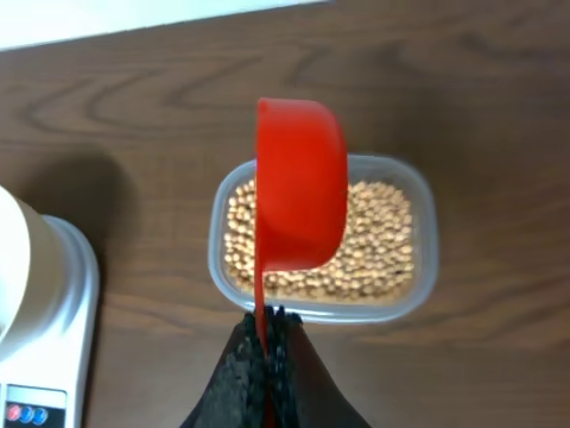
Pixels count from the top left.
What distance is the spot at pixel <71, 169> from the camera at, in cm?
Around 41.5 centimeters.
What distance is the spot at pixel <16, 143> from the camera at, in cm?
Around 43.8 centimeters.
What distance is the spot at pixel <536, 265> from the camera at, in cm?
Around 31.9 centimeters.
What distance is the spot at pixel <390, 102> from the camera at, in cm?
Around 37.8 centimeters.
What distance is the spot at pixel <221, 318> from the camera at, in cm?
Around 34.4 centimeters.
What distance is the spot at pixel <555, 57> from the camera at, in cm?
Around 37.0 centimeters.
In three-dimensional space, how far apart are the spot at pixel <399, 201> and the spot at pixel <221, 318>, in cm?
Around 18.3 centimeters.
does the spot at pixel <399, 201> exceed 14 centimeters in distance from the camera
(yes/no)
Yes.
